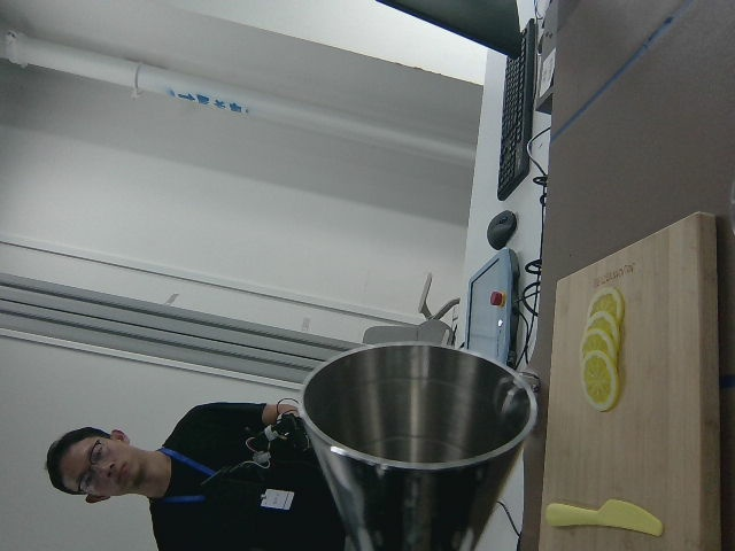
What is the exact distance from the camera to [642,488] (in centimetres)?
44.5

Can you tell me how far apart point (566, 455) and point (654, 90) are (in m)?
0.40

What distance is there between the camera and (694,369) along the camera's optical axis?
0.42m

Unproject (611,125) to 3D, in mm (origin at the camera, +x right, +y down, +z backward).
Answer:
(297, -187, -651)

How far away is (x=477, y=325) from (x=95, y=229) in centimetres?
213.1

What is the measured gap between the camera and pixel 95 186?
2.66 metres

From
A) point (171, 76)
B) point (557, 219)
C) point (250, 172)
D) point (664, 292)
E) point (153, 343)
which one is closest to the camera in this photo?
point (664, 292)

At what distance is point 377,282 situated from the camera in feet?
9.05

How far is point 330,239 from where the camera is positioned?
9.115ft

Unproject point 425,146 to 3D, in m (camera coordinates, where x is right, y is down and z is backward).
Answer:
(0.281, -0.649, -2.619)

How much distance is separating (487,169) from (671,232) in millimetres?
1021

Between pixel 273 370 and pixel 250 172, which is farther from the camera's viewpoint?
pixel 250 172

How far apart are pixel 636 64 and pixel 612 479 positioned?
1.512 feet

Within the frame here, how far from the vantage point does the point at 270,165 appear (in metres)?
2.82

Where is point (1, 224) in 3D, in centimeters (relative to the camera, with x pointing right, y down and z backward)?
(-175.3, -26.0, -254.5)

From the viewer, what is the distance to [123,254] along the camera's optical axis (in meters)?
2.59

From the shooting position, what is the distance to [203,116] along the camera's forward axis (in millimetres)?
2831

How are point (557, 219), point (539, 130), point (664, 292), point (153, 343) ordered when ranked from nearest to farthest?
point (664, 292)
point (153, 343)
point (557, 219)
point (539, 130)

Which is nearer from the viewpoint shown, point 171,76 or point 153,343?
point 153,343

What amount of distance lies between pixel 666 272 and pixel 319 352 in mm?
383

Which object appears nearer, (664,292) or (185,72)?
(664,292)

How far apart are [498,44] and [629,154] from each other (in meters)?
0.44

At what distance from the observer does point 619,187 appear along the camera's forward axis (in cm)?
60.7
